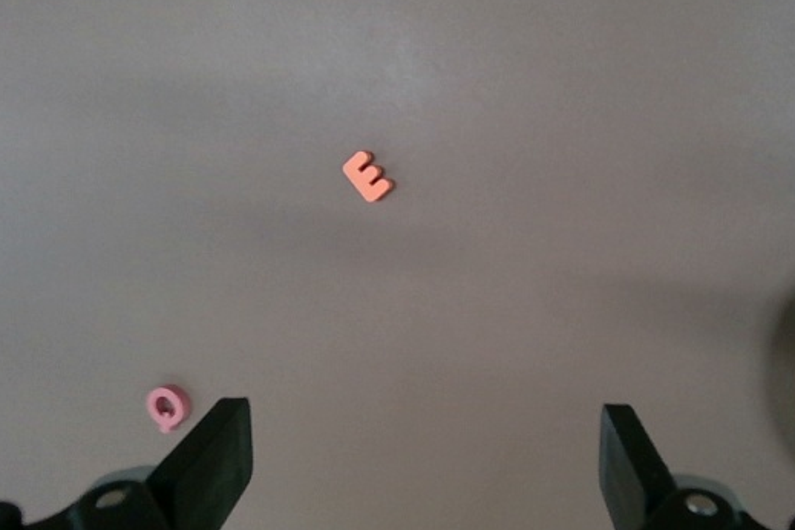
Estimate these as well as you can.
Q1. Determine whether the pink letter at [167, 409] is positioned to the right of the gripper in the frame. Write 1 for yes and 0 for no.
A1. 0

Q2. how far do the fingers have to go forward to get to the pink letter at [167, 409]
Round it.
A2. Around 0.30m forward.

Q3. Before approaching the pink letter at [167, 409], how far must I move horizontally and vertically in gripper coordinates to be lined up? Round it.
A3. Shift 0.23m left and 0.13m down.

